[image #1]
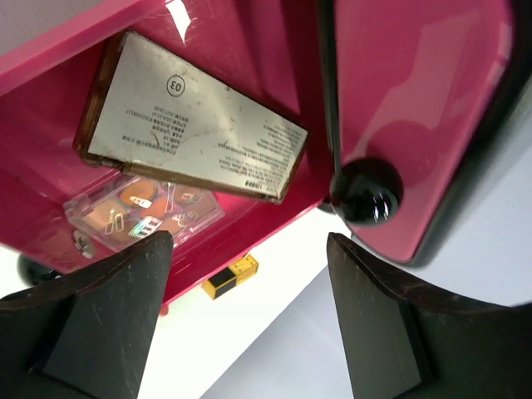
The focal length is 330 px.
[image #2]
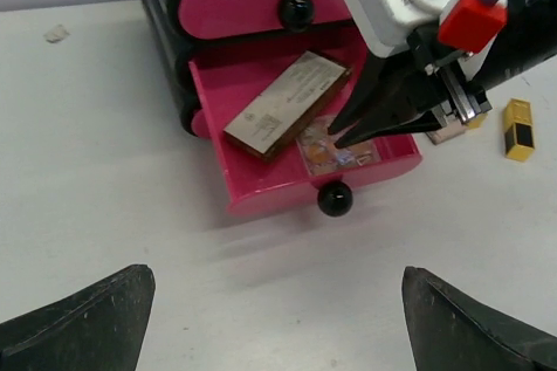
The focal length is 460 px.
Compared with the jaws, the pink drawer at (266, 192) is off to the left.
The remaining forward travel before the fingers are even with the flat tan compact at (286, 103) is 26.2 centimetres.
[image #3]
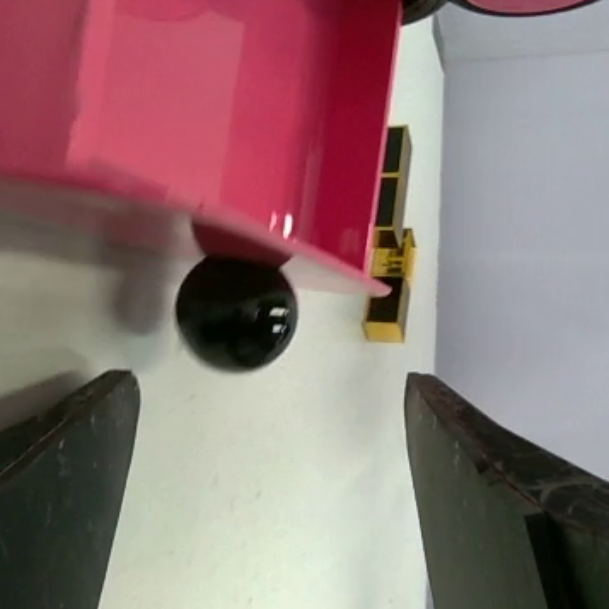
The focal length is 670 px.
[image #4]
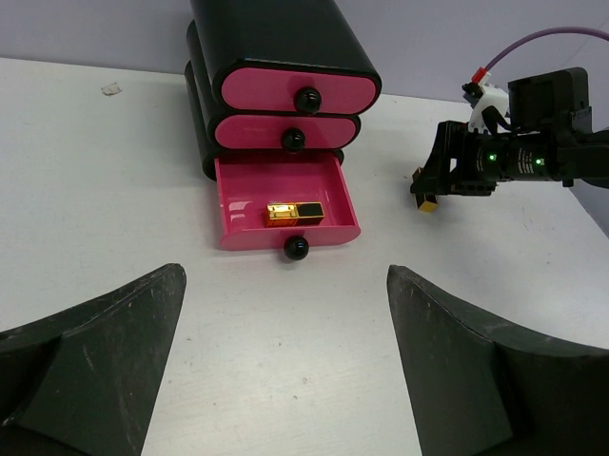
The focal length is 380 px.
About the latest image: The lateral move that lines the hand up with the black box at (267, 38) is 2.8 centimetres to the left.
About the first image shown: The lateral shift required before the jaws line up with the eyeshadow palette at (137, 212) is 6.2 centimetres to the left.
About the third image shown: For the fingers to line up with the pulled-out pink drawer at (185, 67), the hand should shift 2.1 centimetres to the left.
